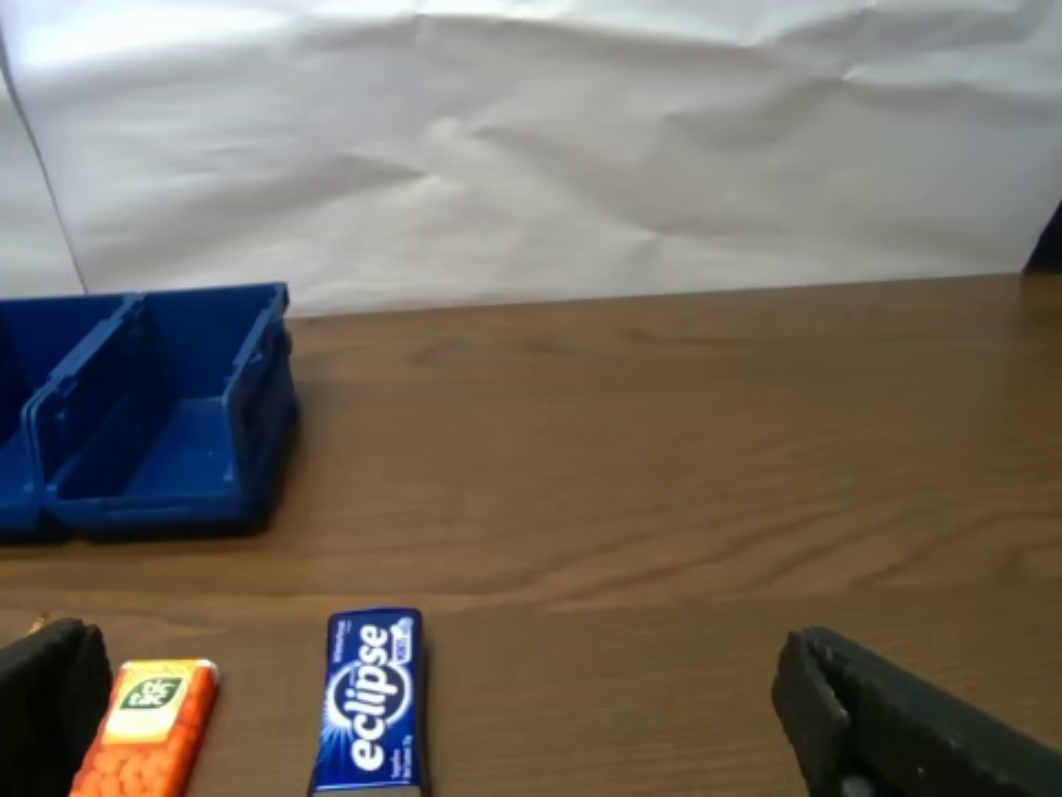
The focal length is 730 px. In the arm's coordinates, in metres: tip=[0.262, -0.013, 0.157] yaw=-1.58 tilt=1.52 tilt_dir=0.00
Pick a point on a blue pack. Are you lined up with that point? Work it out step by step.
Blue pack: pixel (375, 689)
Where the gripper would land, going straight down: below the picture
Offset right in the picture ≈ -0.038 m
Offset up in the picture ≈ 0.101 m
Picture right, in the arm's axes = (cos(yaw), sin(yaw)) = (cos(-1.58), sin(-1.58)) = (-0.009, -1.000)
Picture up, in the arm's axes = (-sin(yaw), cos(yaw)) = (1.000, -0.009)
Move = offset right × picture right + offset up × picture up = -0.038 × (-0.009, -1.000) + 0.101 × (1.000, -0.009) = (0.101, 0.037) m
New position = tip + move = (0.262, -0.013) + (0.101, 0.037) = (0.363, 0.024) m
Distance to move = √(0.101² + 0.037²) = 0.108 m
Lined up (within 0.02 m)? 0.108 ≥ 0.02, so no
